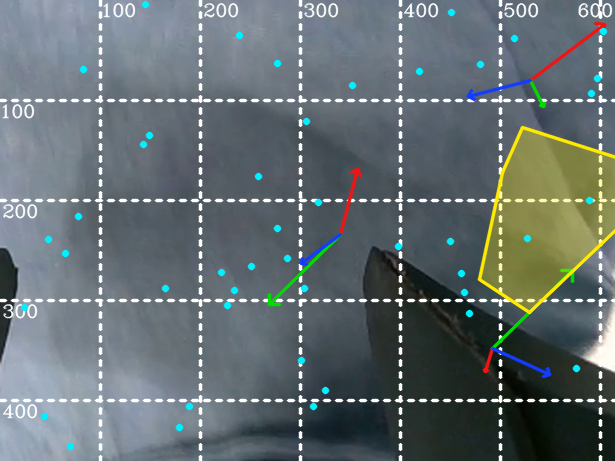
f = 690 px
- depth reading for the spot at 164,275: 18.5 cm
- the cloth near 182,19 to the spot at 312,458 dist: 13.3 cm
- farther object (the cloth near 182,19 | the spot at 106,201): The spot at 106,201
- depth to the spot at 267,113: 16.0 cm
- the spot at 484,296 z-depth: 17.7 cm
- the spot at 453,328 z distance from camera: 10.4 cm
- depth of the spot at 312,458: 21.1 cm
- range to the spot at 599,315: 17.6 cm
